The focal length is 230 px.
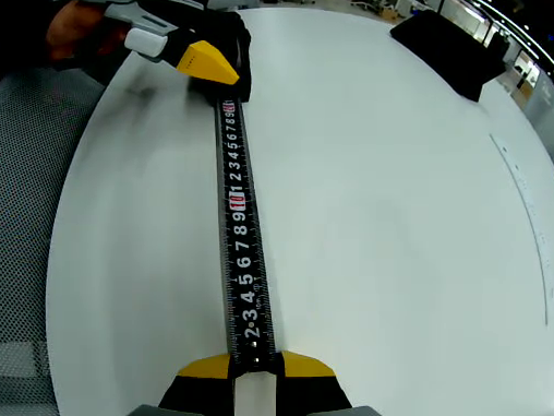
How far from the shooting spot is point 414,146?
0.632 ft

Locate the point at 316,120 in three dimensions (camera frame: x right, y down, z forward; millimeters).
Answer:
(37, -79, 197)

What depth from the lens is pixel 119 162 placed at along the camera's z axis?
17.8cm

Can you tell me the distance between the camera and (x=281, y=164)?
175 millimetres

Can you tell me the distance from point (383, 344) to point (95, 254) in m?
0.223

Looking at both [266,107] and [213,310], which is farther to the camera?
[266,107]

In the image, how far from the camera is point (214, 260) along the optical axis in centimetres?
14.1

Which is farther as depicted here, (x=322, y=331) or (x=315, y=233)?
(x=315, y=233)

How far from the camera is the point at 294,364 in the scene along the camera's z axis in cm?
8.1

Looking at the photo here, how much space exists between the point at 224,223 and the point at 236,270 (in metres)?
0.029

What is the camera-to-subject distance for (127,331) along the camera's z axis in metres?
0.116

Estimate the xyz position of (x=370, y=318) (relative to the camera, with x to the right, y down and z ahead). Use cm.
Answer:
(6.2, 6.9, 12.8)

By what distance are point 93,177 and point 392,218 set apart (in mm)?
266

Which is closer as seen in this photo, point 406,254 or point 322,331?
point 322,331

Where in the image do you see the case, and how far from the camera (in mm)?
(240, 58), 174 mm

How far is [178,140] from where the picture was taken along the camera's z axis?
0.188 meters

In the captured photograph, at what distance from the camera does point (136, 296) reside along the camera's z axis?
127 millimetres

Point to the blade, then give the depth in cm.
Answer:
(238, 247), 12.5 cm

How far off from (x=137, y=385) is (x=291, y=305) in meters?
0.122
